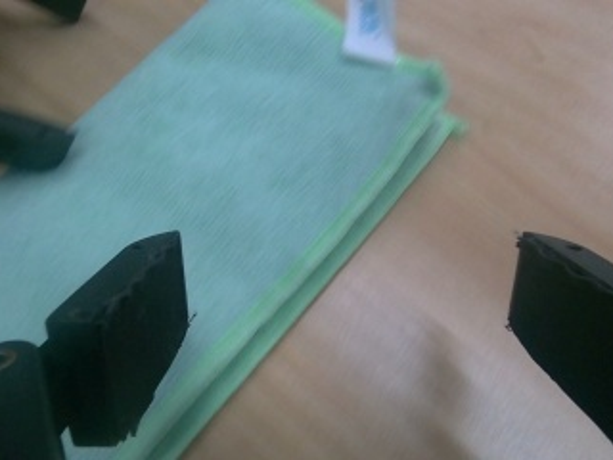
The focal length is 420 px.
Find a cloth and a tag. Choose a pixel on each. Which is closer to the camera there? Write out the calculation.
Cloth: at (194, 163), depth ≈ 16.7 cm
Tag: at (370, 33), depth ≈ 19.1 cm
Comparison: 16.7 < 19.1
Closer to the camera: cloth
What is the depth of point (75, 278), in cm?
14.3
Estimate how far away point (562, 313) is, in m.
0.081
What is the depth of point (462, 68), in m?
0.186
